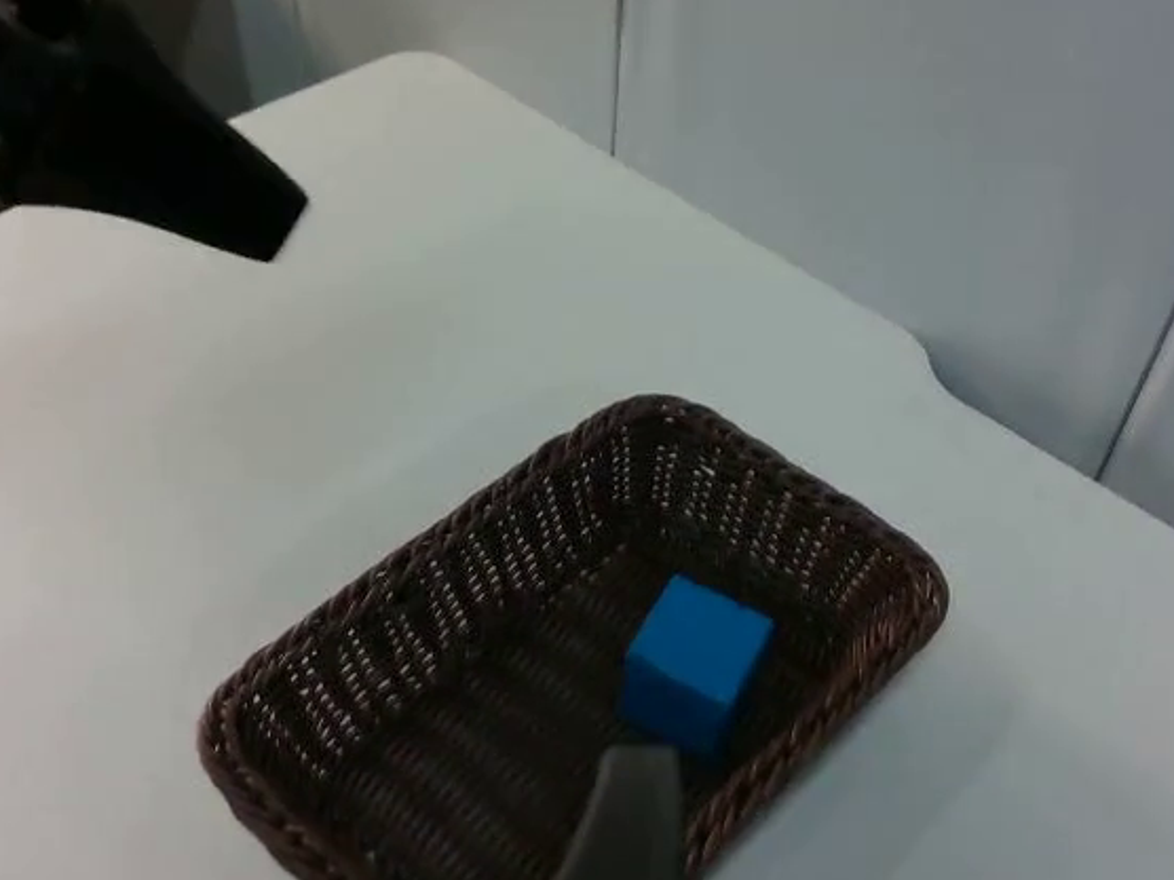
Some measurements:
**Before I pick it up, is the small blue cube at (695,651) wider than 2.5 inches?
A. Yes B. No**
B. No

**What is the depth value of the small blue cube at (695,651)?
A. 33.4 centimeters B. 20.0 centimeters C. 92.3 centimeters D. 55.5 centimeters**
D. 55.5 centimeters

